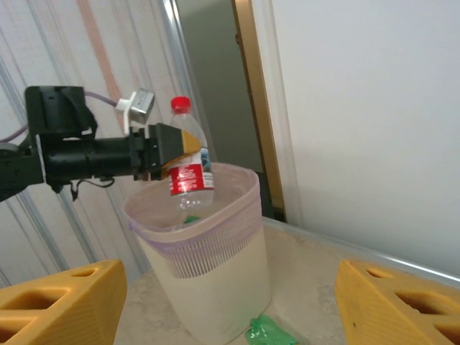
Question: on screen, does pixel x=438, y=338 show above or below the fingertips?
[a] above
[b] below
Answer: b

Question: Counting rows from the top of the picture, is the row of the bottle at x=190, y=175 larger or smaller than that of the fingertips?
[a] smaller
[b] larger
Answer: a

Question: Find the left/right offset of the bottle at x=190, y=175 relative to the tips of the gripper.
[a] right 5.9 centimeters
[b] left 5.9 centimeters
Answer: b

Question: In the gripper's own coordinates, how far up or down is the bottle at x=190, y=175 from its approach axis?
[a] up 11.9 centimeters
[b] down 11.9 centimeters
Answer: b

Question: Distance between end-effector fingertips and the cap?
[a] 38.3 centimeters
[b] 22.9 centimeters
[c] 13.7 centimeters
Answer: a

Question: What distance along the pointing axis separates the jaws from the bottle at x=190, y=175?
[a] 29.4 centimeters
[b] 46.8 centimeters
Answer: a

